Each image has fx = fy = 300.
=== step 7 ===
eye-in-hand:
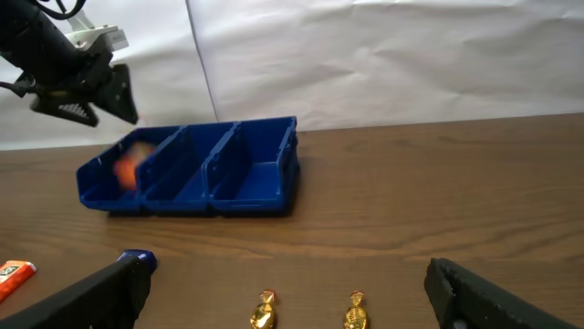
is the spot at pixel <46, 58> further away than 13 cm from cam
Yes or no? Yes.
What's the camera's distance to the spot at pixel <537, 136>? 48.1 cm.
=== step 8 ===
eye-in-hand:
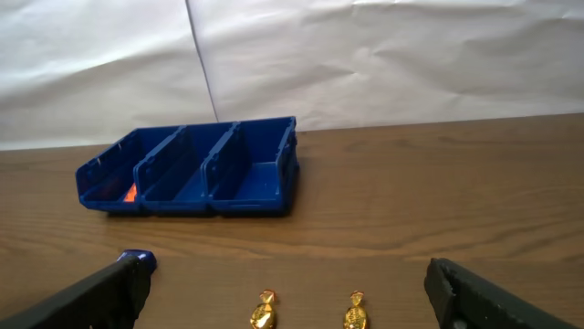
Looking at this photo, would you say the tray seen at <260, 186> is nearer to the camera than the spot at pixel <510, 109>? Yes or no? Yes.
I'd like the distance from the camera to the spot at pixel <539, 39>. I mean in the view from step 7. 48.3 cm.
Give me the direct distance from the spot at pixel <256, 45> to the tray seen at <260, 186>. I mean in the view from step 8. 27.0 cm.
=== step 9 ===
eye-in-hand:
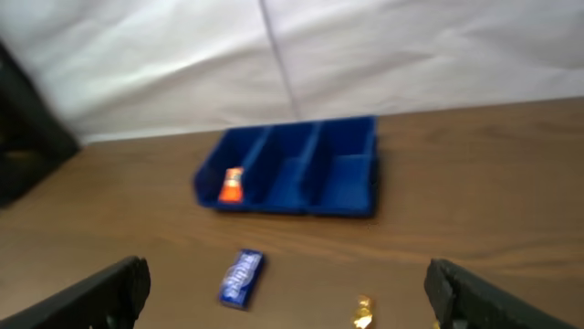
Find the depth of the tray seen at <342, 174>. 52.0 cm.
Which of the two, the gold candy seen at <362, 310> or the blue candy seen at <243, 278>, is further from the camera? The blue candy.
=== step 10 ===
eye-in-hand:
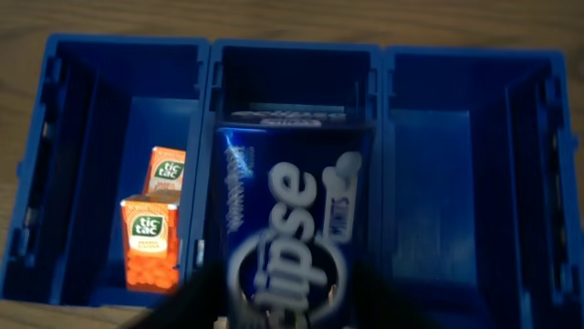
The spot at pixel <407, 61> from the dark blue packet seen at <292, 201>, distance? 15.4 cm.
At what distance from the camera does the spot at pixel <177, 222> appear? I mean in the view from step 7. 41.5 cm.
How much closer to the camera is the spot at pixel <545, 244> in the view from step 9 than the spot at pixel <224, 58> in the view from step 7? 22.9 cm.
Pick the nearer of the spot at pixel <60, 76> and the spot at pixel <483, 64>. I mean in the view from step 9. The spot at pixel <483, 64>.
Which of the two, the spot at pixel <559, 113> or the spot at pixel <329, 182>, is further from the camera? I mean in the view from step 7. The spot at pixel <559, 113>.
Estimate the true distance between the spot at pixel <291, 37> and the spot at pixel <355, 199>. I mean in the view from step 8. 31.5 cm.
